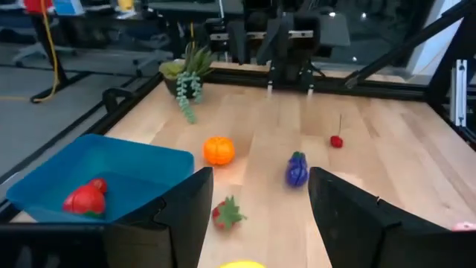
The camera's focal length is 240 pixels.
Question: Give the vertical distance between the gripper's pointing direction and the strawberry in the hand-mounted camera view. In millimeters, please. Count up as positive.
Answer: -135

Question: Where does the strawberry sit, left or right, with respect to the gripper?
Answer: left

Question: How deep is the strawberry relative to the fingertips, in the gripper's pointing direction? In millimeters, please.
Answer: 150

